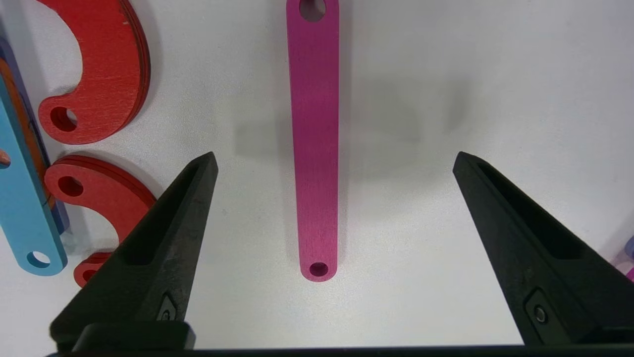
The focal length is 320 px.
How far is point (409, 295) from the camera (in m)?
0.172
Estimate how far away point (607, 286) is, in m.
0.067
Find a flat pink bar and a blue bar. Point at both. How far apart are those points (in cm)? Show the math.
Flat pink bar: pixel (314, 144), depth ~ 12.9 cm
Blue bar: pixel (25, 198), depth ~ 13.2 cm
Offset in the image plane ~ 12.3 cm
Depth offset = 13.2 - 12.9 = 0.3 cm
Straight-line distance = sqrt(offset in the image plane**2 + depth offset**2) = sqrt(12.3**2 + 0.3**2) = 12.3 cm
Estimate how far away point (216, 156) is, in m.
0.137
